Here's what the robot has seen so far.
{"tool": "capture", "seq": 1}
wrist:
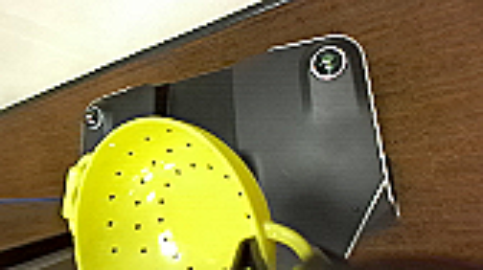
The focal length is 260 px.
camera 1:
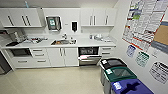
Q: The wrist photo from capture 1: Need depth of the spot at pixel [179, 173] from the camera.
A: 18.4 cm or so.
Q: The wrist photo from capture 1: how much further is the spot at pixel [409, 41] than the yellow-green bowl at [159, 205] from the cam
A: 44.0 cm behind.
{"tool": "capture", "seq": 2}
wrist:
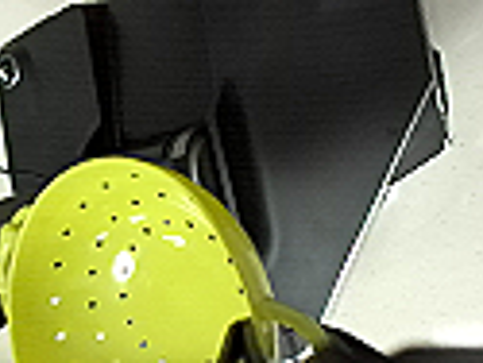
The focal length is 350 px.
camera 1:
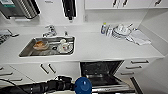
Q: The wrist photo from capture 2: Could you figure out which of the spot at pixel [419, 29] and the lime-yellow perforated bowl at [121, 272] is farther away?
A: I'd go with the spot at pixel [419, 29].
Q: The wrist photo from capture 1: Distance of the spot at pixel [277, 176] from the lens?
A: 44.0 cm from the camera.
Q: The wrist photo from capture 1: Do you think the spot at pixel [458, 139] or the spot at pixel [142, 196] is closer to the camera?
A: The spot at pixel [142, 196] is closer.
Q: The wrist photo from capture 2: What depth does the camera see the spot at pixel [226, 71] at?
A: 42.4 cm, roughly.
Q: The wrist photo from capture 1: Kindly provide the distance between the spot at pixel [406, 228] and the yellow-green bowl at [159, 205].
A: ~63.2 cm
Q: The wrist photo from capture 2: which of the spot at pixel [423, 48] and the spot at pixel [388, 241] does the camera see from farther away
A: Farther: the spot at pixel [388, 241]
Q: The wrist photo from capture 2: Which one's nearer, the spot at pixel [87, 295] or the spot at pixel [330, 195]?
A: The closer one is the spot at pixel [87, 295].
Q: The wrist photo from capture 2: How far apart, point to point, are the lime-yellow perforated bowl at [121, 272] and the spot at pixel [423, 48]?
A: Around 34.9 cm, point to point.
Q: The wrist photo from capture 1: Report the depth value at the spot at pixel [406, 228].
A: I'd say 60.1 cm.
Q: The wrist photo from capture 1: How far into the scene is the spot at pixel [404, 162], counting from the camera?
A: Maybe 62.1 cm.
